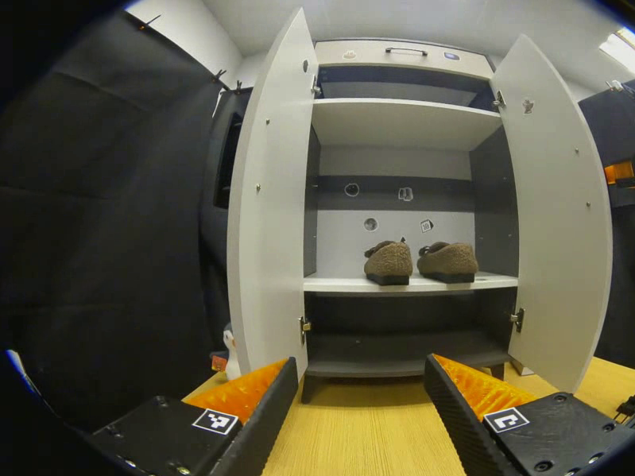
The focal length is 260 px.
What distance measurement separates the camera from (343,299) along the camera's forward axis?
0.73 m

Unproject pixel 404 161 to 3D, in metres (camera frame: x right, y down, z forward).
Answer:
(0.257, -0.269, 0.714)

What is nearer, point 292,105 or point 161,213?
point 292,105

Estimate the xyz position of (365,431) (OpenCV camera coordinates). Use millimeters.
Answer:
(69, 433, 361)

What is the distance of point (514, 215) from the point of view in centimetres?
43.5

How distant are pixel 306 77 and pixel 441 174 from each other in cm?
51.8

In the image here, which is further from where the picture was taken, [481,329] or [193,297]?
[193,297]

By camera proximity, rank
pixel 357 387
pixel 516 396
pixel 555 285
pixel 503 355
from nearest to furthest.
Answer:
pixel 516 396 < pixel 555 285 < pixel 503 355 < pixel 357 387

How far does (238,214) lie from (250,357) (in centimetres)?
16.7

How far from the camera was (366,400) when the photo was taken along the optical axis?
1.577ft

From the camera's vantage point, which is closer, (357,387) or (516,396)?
(516,396)

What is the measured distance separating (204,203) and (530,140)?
116.9 centimetres

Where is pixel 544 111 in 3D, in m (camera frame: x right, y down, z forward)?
(0.391, -0.280, 0.269)

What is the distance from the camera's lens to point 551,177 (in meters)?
0.29

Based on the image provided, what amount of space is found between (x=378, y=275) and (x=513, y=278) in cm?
30.8

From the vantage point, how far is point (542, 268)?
32.7 cm

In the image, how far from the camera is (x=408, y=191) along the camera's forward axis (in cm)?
71.7

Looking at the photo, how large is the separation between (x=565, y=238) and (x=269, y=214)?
0.46 meters

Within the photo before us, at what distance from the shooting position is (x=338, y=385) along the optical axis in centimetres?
56.4

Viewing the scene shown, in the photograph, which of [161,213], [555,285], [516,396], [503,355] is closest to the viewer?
[516,396]

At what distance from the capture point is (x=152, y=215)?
79.0cm

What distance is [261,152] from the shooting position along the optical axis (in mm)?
273

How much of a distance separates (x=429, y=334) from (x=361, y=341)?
0.20 meters
